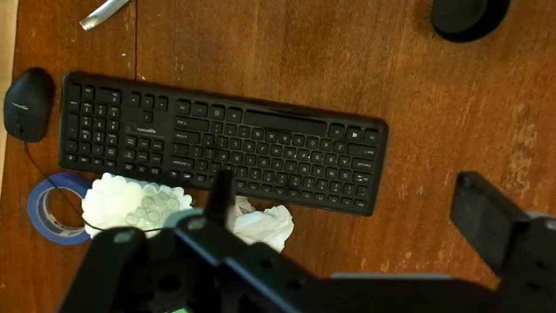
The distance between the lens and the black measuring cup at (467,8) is 0.510 m.
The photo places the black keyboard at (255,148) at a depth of 0.562 m.
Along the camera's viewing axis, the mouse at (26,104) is 0.539 m out.
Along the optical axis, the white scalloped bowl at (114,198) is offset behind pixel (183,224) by 0.440 m.
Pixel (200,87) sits 0.556 m from the camera.
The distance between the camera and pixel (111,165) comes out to 0.570 m.
